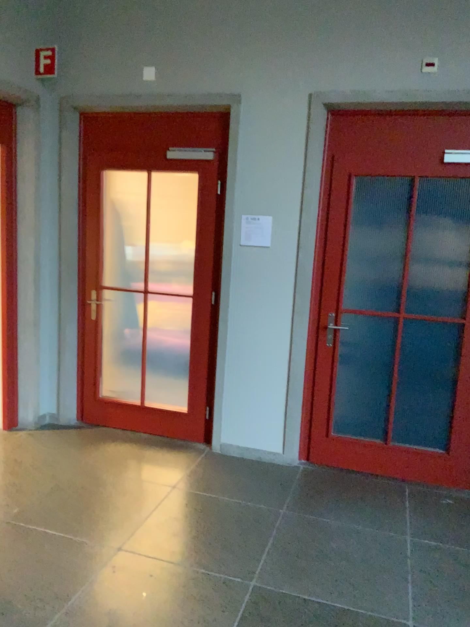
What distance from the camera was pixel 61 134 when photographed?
3883 millimetres

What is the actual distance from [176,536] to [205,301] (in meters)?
1.63

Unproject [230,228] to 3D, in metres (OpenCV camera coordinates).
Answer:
(-0.03, -0.54, 3.58)

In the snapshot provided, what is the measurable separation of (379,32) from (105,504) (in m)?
3.20

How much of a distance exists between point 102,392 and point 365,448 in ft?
6.66

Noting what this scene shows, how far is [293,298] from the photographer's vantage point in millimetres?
3502

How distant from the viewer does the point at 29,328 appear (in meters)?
3.93

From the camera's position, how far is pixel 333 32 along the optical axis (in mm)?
3221

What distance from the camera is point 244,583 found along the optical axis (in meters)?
2.36

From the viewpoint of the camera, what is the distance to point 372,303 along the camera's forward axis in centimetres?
345

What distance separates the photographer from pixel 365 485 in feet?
10.9

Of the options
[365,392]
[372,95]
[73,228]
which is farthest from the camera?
[73,228]

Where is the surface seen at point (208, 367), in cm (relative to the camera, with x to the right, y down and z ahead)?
(-19, 44, 381)

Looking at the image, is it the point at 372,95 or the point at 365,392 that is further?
the point at 365,392

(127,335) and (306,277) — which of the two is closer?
(306,277)

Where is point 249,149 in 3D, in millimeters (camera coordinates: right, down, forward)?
(104, -1043, 3461)

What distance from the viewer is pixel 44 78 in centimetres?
375

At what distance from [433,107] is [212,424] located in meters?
2.54

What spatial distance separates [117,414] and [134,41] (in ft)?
8.88

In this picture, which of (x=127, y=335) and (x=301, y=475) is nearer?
(x=301, y=475)

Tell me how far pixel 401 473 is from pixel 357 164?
204cm

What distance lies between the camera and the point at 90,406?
13.4ft

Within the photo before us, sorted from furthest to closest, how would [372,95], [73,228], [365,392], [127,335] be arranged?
[127,335], [73,228], [365,392], [372,95]
